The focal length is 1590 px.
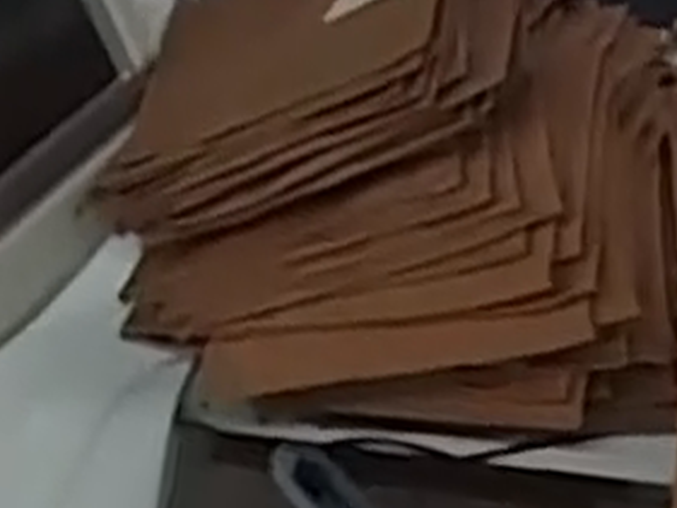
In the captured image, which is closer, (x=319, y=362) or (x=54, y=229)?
(x=319, y=362)

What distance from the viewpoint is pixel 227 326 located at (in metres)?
0.56

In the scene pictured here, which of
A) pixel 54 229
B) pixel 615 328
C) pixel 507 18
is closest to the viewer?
pixel 615 328

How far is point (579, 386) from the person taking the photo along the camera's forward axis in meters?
0.54

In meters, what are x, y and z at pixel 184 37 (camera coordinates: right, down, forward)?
(-0.063, -0.089, 0.651)

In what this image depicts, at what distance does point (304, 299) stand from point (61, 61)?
233 millimetres

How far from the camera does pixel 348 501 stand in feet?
1.73

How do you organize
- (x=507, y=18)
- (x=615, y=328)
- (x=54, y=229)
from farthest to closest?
1. (x=54, y=229)
2. (x=507, y=18)
3. (x=615, y=328)

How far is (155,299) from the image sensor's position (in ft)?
1.90

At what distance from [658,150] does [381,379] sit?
0.17 meters

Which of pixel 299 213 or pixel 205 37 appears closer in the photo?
pixel 299 213

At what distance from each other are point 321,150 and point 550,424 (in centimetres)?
12.4

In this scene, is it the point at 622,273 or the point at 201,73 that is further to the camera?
the point at 201,73

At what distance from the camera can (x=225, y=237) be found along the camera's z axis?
58.1cm

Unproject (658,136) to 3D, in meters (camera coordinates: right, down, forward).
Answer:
(0.132, -0.049, 0.651)

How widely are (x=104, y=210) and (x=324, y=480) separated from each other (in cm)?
13.9

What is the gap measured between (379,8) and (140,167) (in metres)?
0.11

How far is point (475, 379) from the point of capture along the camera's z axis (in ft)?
1.77

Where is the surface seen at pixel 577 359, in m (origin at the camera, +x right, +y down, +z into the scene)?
(0.080, 0.035, 0.532)

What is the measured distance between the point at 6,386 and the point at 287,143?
134mm

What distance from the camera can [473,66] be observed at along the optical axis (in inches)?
21.88

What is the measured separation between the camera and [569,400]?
542 millimetres

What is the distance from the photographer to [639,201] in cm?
59.4
